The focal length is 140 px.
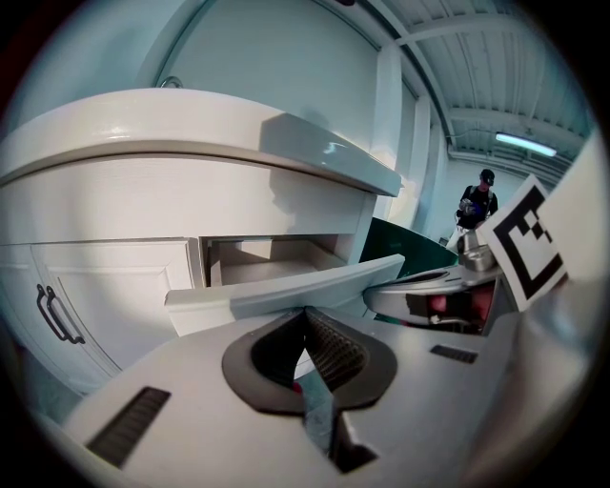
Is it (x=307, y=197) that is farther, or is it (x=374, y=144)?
(x=374, y=144)

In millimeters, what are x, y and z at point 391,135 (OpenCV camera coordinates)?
(717, -882, 921)

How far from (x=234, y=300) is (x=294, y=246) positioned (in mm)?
277

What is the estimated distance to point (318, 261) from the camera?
360 millimetres

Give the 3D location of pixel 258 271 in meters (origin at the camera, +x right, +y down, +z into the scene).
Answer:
(-0.099, 0.063, 0.300)

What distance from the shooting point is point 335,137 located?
146mm

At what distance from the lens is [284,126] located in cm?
11.6

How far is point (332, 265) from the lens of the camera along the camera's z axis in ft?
1.095

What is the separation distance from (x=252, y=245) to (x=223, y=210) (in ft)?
0.534

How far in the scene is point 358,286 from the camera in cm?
14.8

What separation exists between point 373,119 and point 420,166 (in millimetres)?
1013

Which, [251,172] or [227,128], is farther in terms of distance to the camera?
[251,172]

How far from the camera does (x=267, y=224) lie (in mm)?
184

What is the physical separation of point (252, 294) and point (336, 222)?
195mm

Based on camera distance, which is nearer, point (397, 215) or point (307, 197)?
point (307, 197)

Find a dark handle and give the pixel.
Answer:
(55, 317)

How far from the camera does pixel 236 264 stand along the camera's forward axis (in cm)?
30.0

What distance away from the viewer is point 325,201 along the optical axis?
0.722 ft
